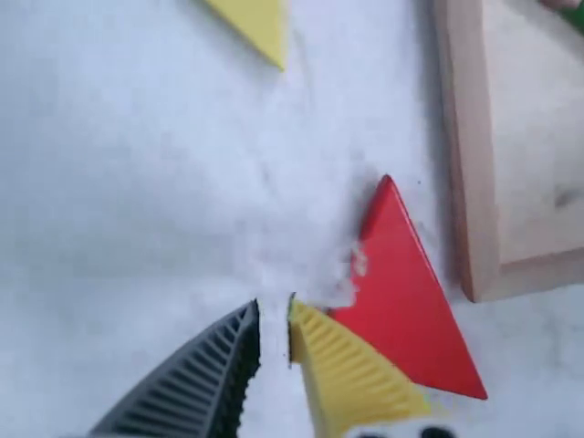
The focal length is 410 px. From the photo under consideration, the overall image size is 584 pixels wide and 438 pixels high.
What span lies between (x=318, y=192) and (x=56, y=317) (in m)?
0.113

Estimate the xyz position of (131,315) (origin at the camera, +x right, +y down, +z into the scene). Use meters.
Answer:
(-0.062, 0.037, 0.161)

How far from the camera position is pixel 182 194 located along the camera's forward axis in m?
0.143

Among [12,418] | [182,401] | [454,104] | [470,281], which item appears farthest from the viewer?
[12,418]

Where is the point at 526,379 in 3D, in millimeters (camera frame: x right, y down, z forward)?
(97, 66, 171)

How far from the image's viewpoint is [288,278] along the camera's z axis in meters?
0.155

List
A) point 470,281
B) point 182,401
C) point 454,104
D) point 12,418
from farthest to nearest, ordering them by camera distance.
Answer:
point 12,418
point 470,281
point 454,104
point 182,401

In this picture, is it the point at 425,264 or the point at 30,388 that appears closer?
the point at 425,264

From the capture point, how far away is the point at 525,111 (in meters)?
0.130

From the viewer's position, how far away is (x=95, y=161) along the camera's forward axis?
0.138 metres

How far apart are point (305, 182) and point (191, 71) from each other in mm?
50

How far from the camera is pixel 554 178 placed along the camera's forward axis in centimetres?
13.8

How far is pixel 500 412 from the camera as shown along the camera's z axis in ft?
0.585

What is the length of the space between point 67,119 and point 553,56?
152mm

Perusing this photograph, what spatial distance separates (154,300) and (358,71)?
11.1cm

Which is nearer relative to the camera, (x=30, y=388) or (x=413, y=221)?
(x=413, y=221)

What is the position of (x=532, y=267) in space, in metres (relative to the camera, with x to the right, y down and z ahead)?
(0.088, 0.017, 0.151)

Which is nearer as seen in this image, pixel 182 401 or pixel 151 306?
pixel 182 401

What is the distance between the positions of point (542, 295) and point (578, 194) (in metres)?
0.040

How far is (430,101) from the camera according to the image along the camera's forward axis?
0.427 feet

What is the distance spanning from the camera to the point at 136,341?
166 millimetres

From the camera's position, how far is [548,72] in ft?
0.412
